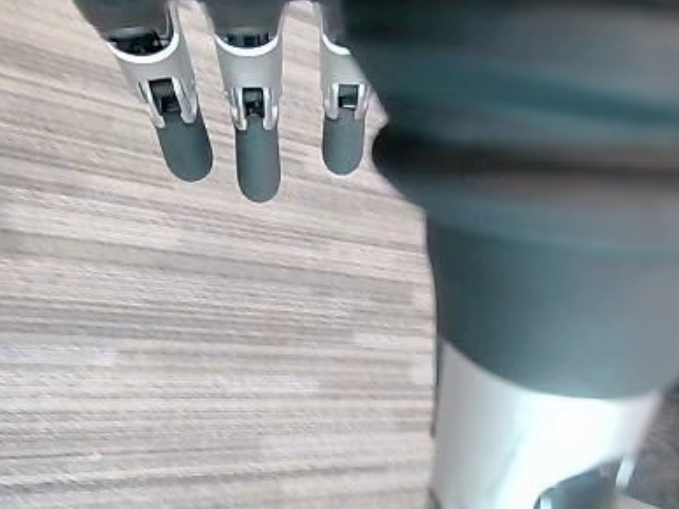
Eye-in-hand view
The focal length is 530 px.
the point at (339,448) depth beyond the point at (130,262): 126mm
the point at (2,216) depth beyond the point at (171,120): 323mm
the point at (314,464) depth beyond the point at (634,341): 575mm
the point at (30,360) range from camera: 473mm
